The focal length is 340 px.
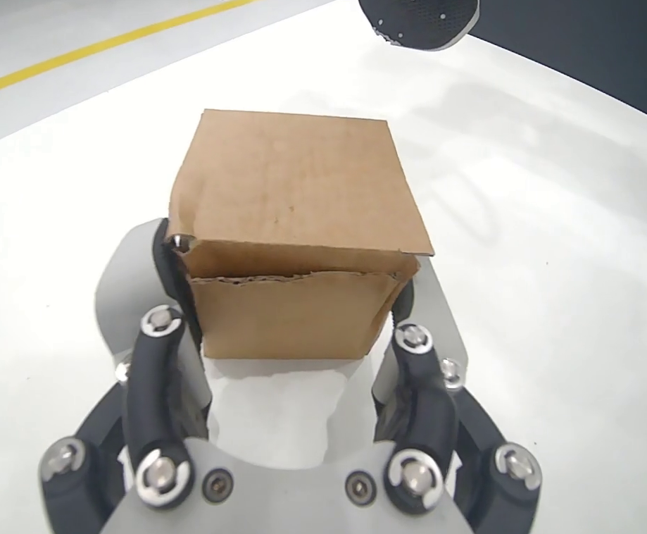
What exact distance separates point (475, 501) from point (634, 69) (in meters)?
0.544

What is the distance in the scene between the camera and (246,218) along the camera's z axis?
0.099 meters

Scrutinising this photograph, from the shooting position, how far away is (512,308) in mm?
206

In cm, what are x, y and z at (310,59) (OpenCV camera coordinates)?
(-1.3, -21.8, 34.1)

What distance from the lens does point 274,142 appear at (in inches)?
4.99

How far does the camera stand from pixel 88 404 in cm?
13.7

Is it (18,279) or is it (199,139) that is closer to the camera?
(199,139)

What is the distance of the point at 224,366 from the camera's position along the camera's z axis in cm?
15.8

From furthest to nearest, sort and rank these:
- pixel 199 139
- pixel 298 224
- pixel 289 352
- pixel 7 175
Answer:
pixel 7 175 > pixel 289 352 > pixel 199 139 > pixel 298 224

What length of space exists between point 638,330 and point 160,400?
269mm

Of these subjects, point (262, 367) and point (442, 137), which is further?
point (442, 137)

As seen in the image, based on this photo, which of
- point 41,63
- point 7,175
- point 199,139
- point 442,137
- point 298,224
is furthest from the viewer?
point 41,63

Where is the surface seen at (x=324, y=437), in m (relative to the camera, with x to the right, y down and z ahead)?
(0.001, 0.074, 0.149)

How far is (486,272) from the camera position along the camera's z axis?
0.218 meters

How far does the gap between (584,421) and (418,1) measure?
0.223 metres

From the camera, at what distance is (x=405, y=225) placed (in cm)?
10.7

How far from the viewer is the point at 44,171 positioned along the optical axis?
0.677ft

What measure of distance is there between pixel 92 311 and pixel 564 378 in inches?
9.79

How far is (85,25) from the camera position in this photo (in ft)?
5.210

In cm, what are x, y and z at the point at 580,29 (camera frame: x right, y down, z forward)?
(30.6, -28.0, 38.8)

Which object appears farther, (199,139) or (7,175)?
(7,175)

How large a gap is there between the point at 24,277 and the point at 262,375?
0.464ft

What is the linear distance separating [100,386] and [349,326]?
115mm
